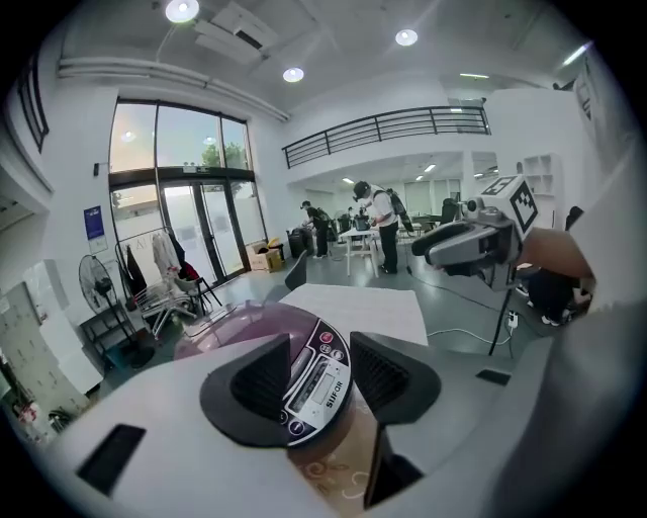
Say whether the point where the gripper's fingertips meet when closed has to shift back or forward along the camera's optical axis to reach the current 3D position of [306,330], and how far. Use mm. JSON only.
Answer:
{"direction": "forward", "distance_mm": 132}

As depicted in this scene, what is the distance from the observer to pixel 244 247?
3778 millimetres

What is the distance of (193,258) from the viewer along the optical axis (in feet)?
8.76

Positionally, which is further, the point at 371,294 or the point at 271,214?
the point at 271,214

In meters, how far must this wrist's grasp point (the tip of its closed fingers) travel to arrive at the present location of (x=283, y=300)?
0.70

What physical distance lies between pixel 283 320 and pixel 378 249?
3.93m

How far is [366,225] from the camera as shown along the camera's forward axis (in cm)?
234.9

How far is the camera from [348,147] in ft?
12.38

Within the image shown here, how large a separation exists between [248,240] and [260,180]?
1735 millimetres

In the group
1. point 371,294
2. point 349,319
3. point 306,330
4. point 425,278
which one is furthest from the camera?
point 425,278

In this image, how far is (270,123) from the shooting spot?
12.886 feet

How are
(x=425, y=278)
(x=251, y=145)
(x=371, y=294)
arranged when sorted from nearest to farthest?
1. (x=371, y=294)
2. (x=425, y=278)
3. (x=251, y=145)

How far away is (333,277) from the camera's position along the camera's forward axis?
2722 mm

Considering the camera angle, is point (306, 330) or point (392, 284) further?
point (392, 284)

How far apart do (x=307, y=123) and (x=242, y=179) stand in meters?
2.83

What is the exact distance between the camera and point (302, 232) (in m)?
4.23

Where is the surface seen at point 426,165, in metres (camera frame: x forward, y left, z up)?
(4.017, -3.591, 3.157)

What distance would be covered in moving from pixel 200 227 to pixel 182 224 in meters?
0.40

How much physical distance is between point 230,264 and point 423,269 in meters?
4.15

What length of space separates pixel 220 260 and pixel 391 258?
359.0cm

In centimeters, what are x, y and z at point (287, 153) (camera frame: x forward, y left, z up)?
(460.5, 107.8, 367.7)

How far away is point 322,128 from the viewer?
3858 mm

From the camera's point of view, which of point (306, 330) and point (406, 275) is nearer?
point (306, 330)

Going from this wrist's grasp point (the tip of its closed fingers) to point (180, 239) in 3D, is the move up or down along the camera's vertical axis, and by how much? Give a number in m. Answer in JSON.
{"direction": "up", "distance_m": 0.456}

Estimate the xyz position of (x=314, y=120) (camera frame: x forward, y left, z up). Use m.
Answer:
(3.853, 0.124, 4.396)

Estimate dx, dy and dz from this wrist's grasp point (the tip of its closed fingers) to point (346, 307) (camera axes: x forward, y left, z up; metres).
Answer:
(0.526, -0.110, -0.152)

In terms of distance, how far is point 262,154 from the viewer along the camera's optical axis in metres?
3.83
